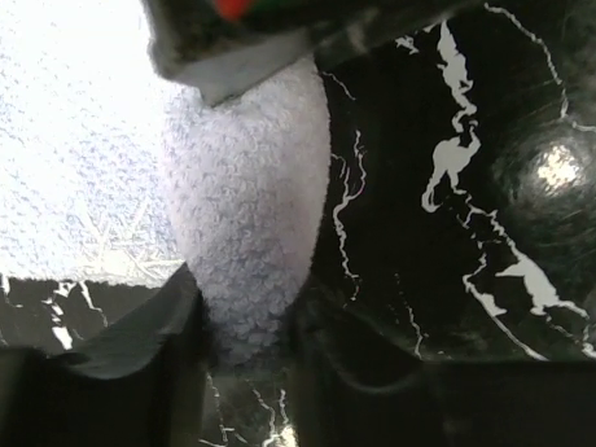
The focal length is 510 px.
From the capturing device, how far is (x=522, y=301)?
0.140 m

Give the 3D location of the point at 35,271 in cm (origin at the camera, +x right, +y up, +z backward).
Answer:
(-9.2, -1.7, -17.1)

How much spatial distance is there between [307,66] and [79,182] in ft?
0.272

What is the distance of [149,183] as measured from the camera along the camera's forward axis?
0.147m

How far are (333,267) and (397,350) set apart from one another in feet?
0.233

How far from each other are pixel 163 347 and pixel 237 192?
0.154 feet

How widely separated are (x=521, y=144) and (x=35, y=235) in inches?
6.00

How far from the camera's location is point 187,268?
12.8 centimetres

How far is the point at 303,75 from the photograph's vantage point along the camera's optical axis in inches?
4.75

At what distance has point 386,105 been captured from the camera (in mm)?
140

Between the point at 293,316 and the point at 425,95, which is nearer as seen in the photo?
the point at 293,316

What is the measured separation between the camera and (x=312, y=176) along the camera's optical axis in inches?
4.92

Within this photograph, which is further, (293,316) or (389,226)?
(389,226)

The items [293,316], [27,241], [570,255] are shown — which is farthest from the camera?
[27,241]

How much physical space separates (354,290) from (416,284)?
0.018 meters

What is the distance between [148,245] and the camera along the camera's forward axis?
0.153 metres

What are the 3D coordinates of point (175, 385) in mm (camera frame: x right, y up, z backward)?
(-20, -26, -80)

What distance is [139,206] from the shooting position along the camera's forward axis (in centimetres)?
15.0

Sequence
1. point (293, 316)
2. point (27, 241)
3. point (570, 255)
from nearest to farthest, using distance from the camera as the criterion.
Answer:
point (293, 316), point (570, 255), point (27, 241)

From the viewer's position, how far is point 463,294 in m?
0.145

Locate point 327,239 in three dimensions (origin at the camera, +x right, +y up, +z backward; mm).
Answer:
(9, -5, -154)

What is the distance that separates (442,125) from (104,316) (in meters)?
0.139
